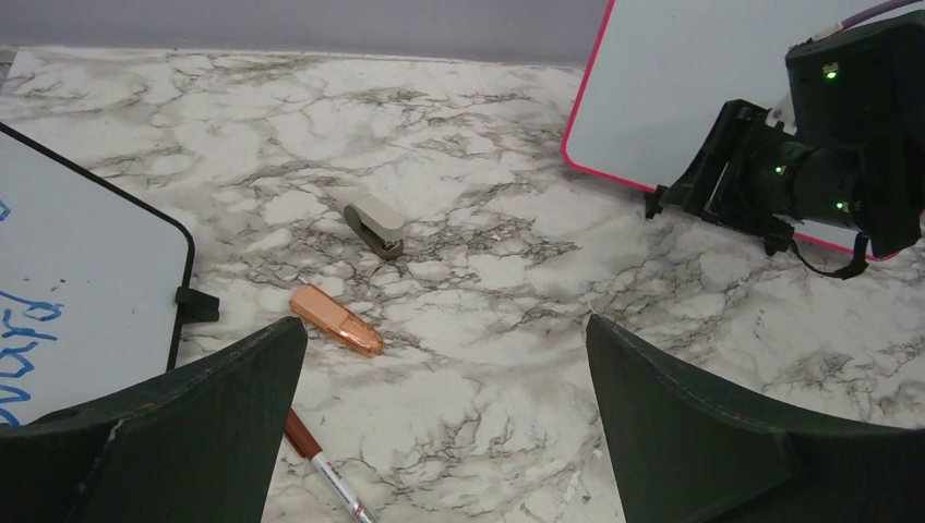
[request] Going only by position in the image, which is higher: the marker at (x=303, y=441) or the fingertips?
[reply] the fingertips
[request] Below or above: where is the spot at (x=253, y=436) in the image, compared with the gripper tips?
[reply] below
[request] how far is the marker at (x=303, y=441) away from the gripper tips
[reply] 23.1 centimetres
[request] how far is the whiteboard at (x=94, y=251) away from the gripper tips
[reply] 28.2 centimetres
